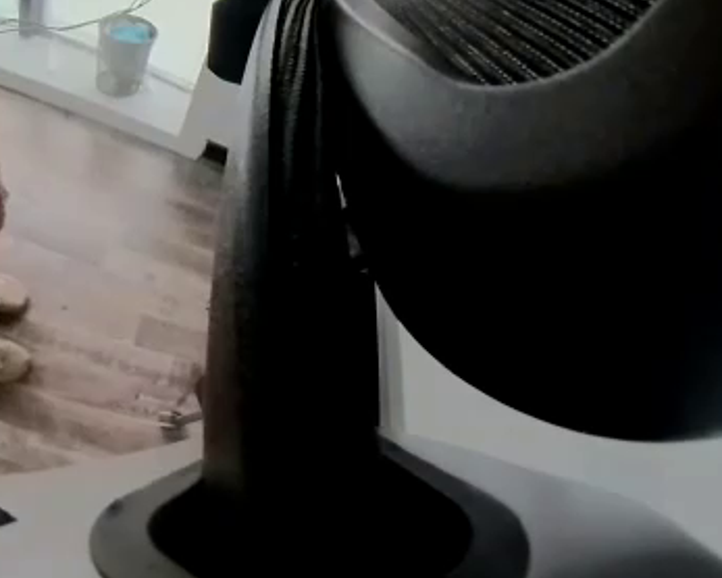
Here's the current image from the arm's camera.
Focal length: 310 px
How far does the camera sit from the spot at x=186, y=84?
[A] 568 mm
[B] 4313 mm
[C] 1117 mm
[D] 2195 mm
[C]
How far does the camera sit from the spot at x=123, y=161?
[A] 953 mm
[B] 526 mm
[A]
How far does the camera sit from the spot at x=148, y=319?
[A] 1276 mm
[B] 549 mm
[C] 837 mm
[C]
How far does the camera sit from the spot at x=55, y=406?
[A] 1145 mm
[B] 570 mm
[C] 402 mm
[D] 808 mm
[B]
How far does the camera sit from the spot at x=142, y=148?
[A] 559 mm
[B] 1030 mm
[B]
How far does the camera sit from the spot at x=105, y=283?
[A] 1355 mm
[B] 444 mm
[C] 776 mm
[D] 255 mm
[C]
